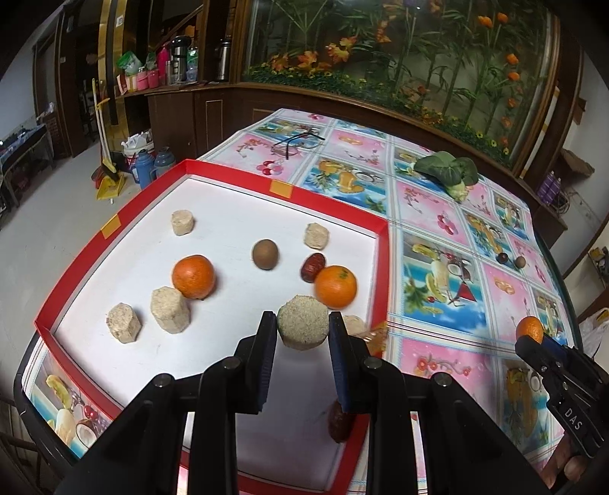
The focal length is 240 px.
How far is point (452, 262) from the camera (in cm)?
25.5
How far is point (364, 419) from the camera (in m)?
0.114
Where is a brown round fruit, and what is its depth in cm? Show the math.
Location: (265, 254)
Edge pixels: (265, 239), (265, 270)
Span in pixels = 270 - 239 = 31 px
Actual span ≈ 2.5 cm
Depth = focal length × actual span / span in pixels = 240 × 2.5 / 31 = 19.4 cm
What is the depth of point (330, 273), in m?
0.175
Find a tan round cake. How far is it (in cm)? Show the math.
Location: (303, 323)
Edge pixels: (277, 322), (328, 322)
Span in pixels = 328 - 277 = 51 px
Actual span ≈ 2.6 cm
Depth = focal length × actual span / span in pixels = 240 × 2.6 / 51 = 12.2 cm
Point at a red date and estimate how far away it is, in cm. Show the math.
Location: (312, 266)
Edge pixels: (303, 280), (321, 254)
Span in pixels = √((321 - 303)² + (280 - 254)²) = 32 px
Actual span ≈ 2.7 cm
Depth = focal length × actual span / span in pixels = 240 × 2.7 / 32 = 20.2 cm
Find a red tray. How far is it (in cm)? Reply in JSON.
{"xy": [335, 207], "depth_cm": 24.7}
